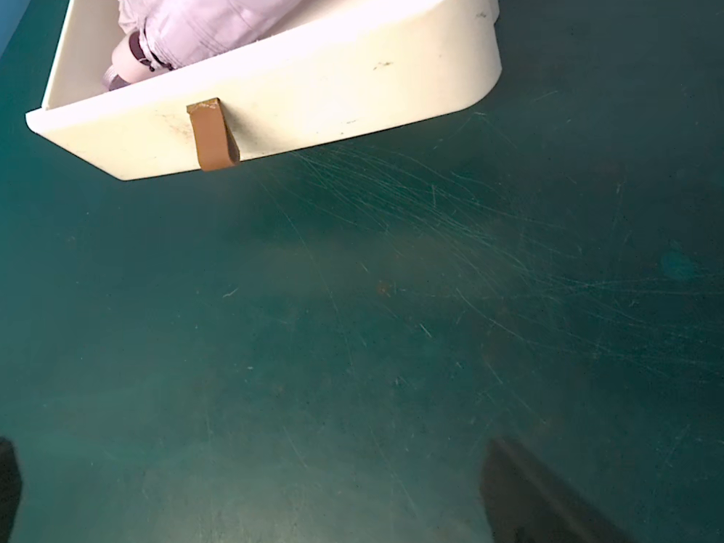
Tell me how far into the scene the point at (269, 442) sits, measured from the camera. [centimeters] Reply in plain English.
The photo places the point at (269, 442) at a depth of 31.6 centimeters.
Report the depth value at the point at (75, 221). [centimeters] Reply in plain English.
The point at (75, 221) lies at roughly 44.0 centimeters from the camera.
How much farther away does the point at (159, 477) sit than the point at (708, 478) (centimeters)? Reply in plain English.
The point at (159, 477) sits deeper in the scene than the point at (708, 478), by 7.3 centimeters.
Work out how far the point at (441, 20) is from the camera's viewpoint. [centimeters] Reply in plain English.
The depth of the point at (441, 20) is 20.2 centimeters.
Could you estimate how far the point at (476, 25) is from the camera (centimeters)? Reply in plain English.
The point at (476, 25) lies at roughly 21.5 centimeters from the camera.
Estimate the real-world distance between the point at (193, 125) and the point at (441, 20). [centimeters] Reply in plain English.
In the real scene, the point at (193, 125) and the point at (441, 20) are separated by 12.4 centimeters, point to point.
